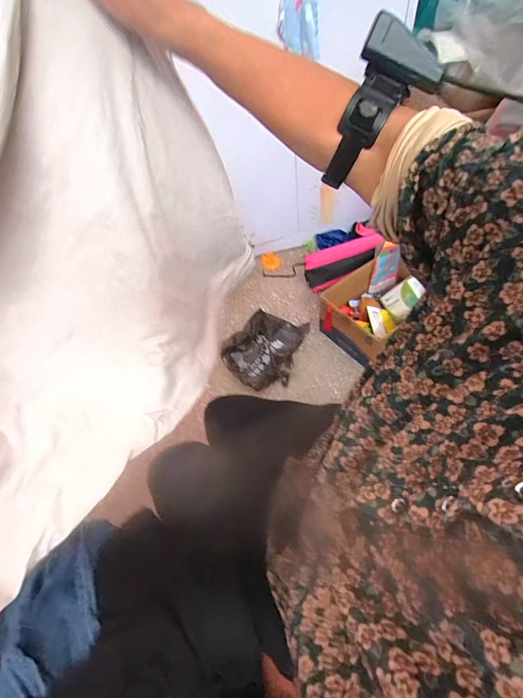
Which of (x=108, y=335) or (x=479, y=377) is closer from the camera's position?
(x=479, y=377)

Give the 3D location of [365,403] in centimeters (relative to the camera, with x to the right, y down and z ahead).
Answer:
(9.2, 4.8, 28.6)

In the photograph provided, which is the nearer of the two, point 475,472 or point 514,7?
point 475,472

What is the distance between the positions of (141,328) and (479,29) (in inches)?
35.75

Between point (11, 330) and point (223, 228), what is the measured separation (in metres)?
0.284

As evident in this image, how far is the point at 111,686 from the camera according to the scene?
1.381ft

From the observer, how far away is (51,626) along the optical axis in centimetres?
48.6

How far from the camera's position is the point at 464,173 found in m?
0.215

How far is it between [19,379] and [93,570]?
33.6cm

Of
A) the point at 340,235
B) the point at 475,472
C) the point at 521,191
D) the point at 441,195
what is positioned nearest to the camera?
the point at 475,472

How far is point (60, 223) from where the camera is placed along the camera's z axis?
0.322m

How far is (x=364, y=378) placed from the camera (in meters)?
0.325

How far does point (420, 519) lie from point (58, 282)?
1.257 ft

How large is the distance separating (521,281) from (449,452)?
112mm

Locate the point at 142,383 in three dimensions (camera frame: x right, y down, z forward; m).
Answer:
(-0.155, 0.046, 0.435)

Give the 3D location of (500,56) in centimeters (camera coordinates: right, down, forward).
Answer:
(49.3, -60.1, 67.0)

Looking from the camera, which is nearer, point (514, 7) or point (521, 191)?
point (521, 191)

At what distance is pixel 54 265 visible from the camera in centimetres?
33.9

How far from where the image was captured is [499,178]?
0.205m

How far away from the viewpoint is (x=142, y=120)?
0.331 m

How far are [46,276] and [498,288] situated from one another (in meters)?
0.395

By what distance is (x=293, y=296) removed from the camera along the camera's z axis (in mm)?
1365

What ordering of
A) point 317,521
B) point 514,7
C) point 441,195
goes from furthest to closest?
point 514,7 → point 317,521 → point 441,195
